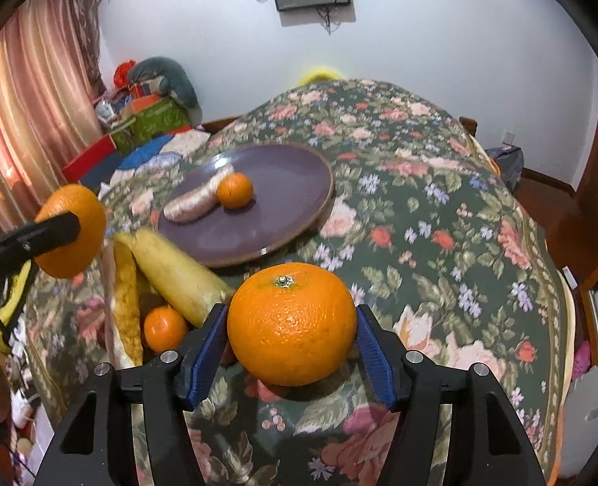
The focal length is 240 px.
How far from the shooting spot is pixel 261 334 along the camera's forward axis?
89 mm

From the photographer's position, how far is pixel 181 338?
5.51 inches

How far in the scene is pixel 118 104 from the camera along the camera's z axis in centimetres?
118.8

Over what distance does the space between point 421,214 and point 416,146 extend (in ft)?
0.638

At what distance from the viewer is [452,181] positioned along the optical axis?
0.766ft

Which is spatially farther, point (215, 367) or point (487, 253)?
point (487, 253)

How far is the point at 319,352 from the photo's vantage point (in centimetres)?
8.7

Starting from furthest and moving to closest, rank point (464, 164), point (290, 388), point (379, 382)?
point (464, 164) > point (290, 388) > point (379, 382)

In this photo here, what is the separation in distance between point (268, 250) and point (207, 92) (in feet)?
5.555

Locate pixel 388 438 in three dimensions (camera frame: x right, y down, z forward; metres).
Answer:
(0.050, 0.105, 0.093)

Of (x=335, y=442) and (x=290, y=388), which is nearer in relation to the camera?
(x=335, y=442)

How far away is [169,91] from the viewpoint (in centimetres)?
125.4

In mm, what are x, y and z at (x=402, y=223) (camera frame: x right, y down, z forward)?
(90, -17, 197)

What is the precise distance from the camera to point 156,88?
46.30 inches

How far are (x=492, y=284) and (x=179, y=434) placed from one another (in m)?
0.227

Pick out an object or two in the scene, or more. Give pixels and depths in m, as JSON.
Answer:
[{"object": "green stem", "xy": [284, 281], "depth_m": 0.105}, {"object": "peeled banana", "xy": [178, 275], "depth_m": 0.149}]

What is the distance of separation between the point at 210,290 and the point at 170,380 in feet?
0.280

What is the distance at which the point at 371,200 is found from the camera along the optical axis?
21.9 cm
